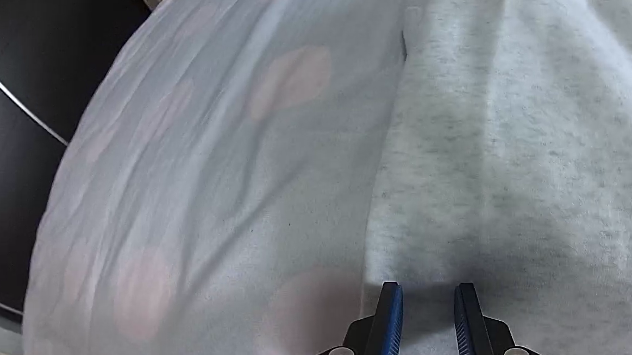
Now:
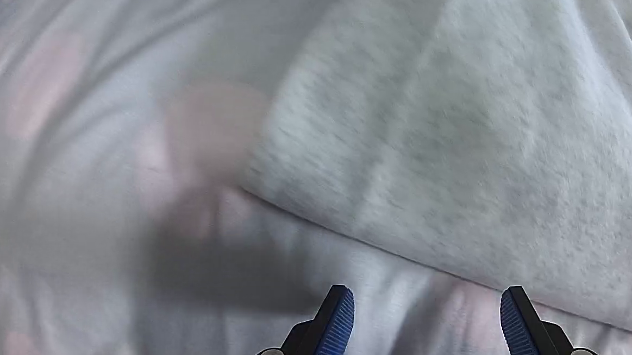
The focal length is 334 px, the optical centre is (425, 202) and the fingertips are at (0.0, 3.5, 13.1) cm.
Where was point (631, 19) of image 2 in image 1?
out of view
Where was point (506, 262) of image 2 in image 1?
out of view
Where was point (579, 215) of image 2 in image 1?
out of view
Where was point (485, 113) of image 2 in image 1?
[566, 244]
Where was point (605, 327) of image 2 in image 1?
out of view
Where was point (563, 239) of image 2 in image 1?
out of view
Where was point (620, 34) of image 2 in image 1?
out of view
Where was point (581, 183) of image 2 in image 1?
out of view
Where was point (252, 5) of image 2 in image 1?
[307, 182]
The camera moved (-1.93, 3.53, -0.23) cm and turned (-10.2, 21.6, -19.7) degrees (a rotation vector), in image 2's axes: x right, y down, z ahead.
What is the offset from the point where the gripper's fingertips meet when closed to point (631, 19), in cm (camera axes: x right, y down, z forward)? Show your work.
Match in image 1: out of view, so can't triangulate
Estimated depth ≈ 20.9 cm
Right of the camera ≈ 17.3 cm
Down from the camera ≈ -15.5 cm
Offset = (right, down, depth) - fingertips = (17.3, -15.5, 20.9) - (0.0, 3.5, 13.1) = (17.3, -19.0, 7.8) cm
Is that point where the fingertips would close? no
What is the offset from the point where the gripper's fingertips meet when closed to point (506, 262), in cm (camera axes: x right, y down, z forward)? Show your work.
Match in image 1: out of view, so can't triangulate
Estimated depth ≈ 14.0 cm
Right of the camera = (x - centre x) × depth / focal length = (506 - 425) × 14.0 / 334 = 3.4 cm
Down from the camera = (y - centre y) × depth / focal length = (262 - 202) × 14.0 / 334 = 2.5 cm
Offset = (right, down, depth) - fingertips = (3.4, 2.5, 14.0) - (0.0, 3.5, 13.1) = (3.4, -1.0, 0.9) cm
Is that point where the fingertips would close? maybe
